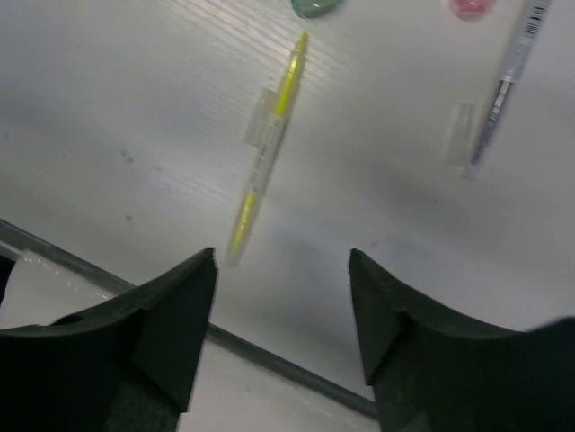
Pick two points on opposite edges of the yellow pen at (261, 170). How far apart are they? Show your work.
Physical size ≈ 14.6 cm
Edge pixels: (232, 264), (305, 31)
Size in the image = √((305 - 232)² + (264 - 31)²) = 244 px
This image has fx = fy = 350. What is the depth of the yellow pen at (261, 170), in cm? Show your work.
Distance from the camera = focal length · physical size / size in the image = 350 · 14.6 / 244 = 20.9 cm
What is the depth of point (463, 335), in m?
0.062
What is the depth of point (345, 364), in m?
0.251
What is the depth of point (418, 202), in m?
0.211
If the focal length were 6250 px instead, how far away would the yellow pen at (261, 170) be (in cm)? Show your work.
Distance from the camera = focal length · physical size / size in the image = 6250 · 14.6 / 244 = 374.0 cm
